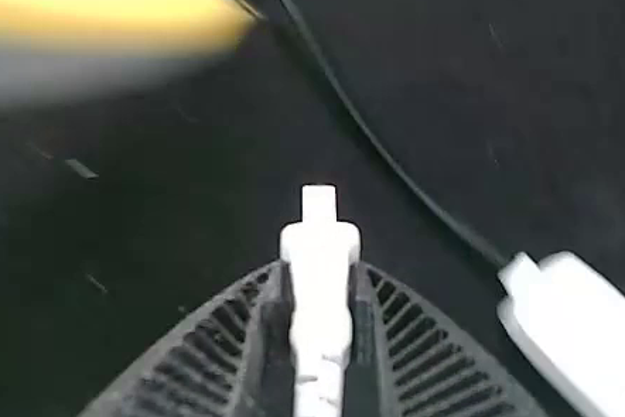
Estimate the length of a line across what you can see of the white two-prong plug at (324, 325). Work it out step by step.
Actual size ~ 1.1 cm
Edge pixels: (290, 325), (352, 325)
Apparent size = 352 - 290 = 62 px
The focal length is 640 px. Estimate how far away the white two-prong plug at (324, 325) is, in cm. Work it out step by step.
Depth = focal length * actual size / apparent size = 640 * 1.1 / 62 = 11.4 cm
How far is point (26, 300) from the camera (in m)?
0.190
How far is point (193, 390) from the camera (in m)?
0.092
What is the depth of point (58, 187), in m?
0.199
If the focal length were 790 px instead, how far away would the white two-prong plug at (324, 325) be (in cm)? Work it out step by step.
Depth = focal length * actual size / apparent size = 790 * 1.1 / 62 = 14.0 cm
